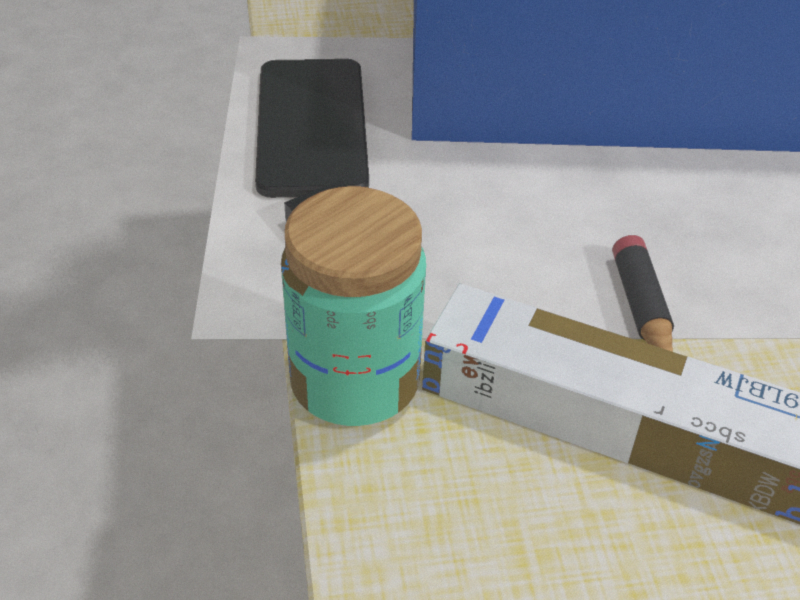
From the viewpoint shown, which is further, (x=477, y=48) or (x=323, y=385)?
(x=477, y=48)

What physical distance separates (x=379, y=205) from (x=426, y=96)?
0.203 meters

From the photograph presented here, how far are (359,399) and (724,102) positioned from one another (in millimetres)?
320

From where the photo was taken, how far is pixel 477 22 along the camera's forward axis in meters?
0.605

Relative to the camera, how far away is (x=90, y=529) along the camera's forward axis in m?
1.164

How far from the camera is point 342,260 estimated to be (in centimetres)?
43.3

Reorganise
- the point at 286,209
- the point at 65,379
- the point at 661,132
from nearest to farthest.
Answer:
the point at 286,209, the point at 661,132, the point at 65,379

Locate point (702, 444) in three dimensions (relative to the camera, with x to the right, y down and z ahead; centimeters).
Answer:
(13.4, 6.4, 46.0)

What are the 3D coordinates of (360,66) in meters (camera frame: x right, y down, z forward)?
(-0.027, -0.161, 0.713)

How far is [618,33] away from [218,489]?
0.784 metres

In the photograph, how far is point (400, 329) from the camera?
1.504 ft

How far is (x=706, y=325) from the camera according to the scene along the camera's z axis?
0.556 m

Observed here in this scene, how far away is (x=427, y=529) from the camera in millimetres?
463

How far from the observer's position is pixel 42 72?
1.808 m

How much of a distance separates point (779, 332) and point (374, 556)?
255 mm

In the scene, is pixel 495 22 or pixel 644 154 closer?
pixel 495 22

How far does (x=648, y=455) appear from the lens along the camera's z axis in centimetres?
48.0

